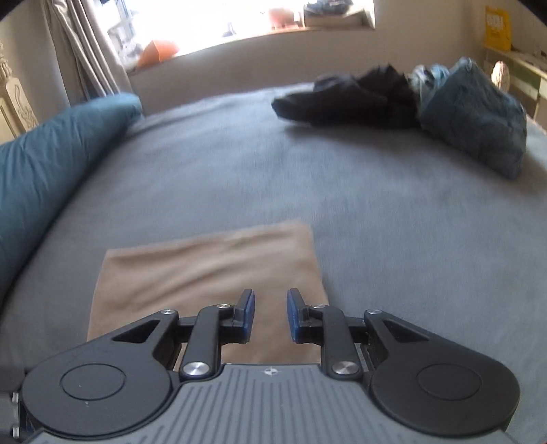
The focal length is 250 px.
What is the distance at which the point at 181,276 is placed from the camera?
227 mm

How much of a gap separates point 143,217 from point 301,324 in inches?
13.78

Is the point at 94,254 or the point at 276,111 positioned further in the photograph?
the point at 276,111

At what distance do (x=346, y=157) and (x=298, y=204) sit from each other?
0.127 metres

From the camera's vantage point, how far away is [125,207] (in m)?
0.394

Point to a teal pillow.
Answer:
[51, 153]

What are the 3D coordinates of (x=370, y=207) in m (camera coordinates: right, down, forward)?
(0.121, -0.033, 0.293)

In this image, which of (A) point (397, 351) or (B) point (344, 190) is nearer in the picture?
(A) point (397, 351)

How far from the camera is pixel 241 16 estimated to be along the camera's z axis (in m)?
1.391

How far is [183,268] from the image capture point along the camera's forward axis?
0.233 m

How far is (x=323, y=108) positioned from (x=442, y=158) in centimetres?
23.1

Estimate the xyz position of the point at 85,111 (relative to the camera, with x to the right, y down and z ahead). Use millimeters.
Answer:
(-514, -340, 503)

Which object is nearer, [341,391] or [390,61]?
[341,391]

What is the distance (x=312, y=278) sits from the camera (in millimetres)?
212

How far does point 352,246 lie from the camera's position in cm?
26.1

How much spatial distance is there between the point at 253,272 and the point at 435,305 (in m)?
0.174

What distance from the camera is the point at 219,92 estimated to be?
1.262 meters

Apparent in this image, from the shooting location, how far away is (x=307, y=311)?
0.097m
